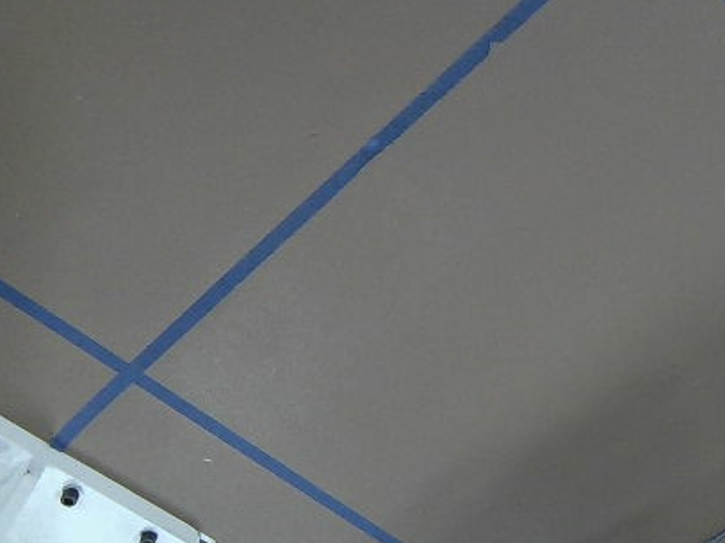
**Question:** Is the surface at (373, 225) or the surface at (98, 470) the nearer one?
**Answer:** the surface at (373, 225)

**Question:** Judging by depth only, is the surface at (241, 207) nearer to the viewer than the surface at (84, 445)? Reply YES or NO.
**Answer:** YES

**Question:** Order the surface at (496, 451) and the surface at (18, 210) by distance to the camera: which is closest?
**Answer:** the surface at (18, 210)

